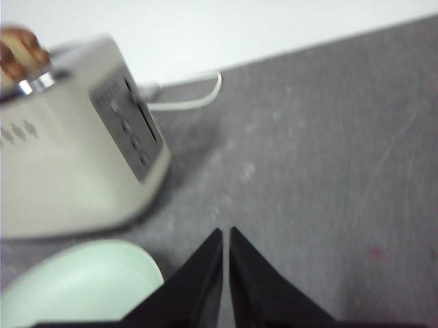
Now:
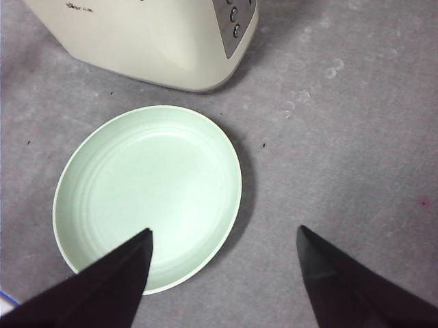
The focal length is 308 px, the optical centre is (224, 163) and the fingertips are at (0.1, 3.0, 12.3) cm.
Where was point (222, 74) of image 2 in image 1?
[137, 199]
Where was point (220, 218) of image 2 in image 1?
out of view
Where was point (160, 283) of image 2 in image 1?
out of view
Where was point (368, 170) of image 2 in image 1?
[307, 242]
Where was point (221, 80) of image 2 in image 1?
[138, 204]
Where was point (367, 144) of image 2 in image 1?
[297, 219]
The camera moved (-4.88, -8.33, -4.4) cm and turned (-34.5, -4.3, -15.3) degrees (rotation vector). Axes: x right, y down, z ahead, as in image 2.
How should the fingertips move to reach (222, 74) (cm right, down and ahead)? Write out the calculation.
Same point in image 1: (137, 199)
Lens distortion: small
Without the rotation = (137, 199) rotated by (34.5, 4.3, 15.3) degrees = (171, -22)
Shift in y = -22 - 74 = -96 px
Pixels from centre = -22 - 163 = -185 px
Depth = (focal length * move down - pixels from centre * move ahead) / shift = (308 * (-8.33) - (-185) * (-4.4)) / (-96) = (-2565.64 - 814) / (-96) = -3379.64 / (-96) = 35.2 cm
Right of the camera = (x - centre x) * depth / focal length = (222 - 224) * 35.2 / 308 = -0.2 cm
Down from the camera = (y - centre y) * depth / focal length = (74 - 163) * 35.2 / 308 = -10.2 cm
From the fingertips = (right, down, depth) - fingertips = (-0.2, -10.2, 35.2) - (0.1, 3.0, 12.3) = (-0.3, -13.2, 22.9) cm
Is that point where the fingertips would close? no
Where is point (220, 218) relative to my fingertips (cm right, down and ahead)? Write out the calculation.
Same point in image 1: out of view, so can't triangulate
Estimated depth ≈ 30.9 cm
Right of the camera = (x - centre x) * depth / focal length = (220 - 224) * 30.9 / 308 = -0.4 cm
Down from the camera = (y - centre y) * depth / focal length = (218 - 163) * 30.9 / 308 = 5.5 cm
From the fingertips = (right, down, depth) - fingertips = (-0.4, 5.5, 30.9) - (0.1, 3.0, 12.3) = (-0.5, 2.5, 18.6) cm
Is that point where the fingertips would close? no
